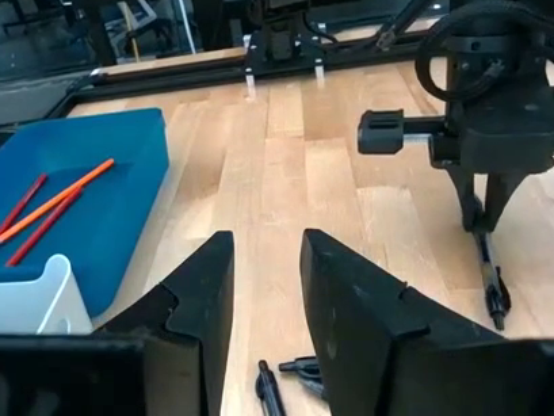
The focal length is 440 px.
**I need the approach-axis distance from the fingertips to the black clip pen @ [266, 382].
A: 0.118 m
B: 0.183 m**
A

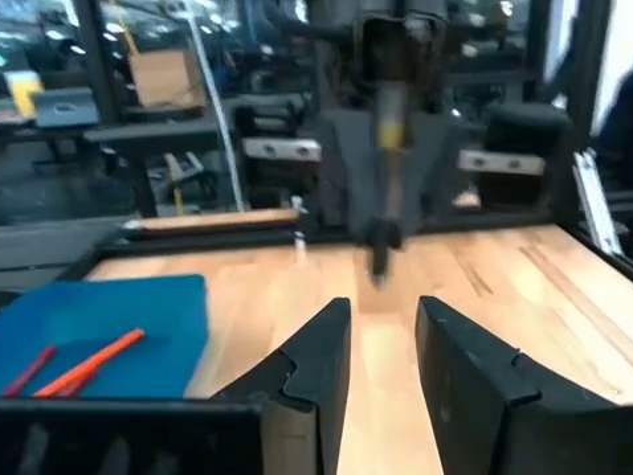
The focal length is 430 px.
**I need the approach-axis distance from the fingertips to the orange pencil @ [105, 355].
A: 0.392 m
B: 0.262 m
C: 0.587 m**
B

